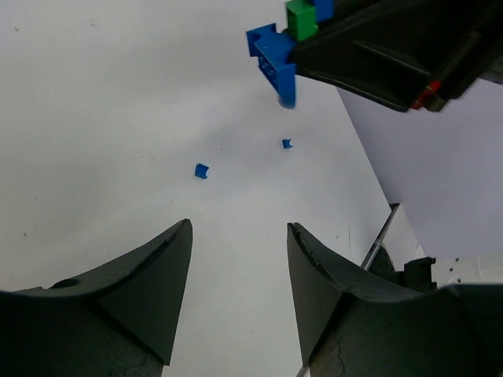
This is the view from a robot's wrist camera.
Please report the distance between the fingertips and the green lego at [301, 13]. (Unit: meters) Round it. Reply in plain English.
From the end effector fingertips to the green lego at [301, 13] it is 0.11 m.
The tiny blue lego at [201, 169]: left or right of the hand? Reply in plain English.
From the hand's current position, the tiny blue lego at [201, 169] is to the left.
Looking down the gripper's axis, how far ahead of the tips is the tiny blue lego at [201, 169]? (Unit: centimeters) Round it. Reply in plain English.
Counting only the direction the gripper points, the tiny blue lego at [201, 169] is ahead of the jaw tips by 21 cm.
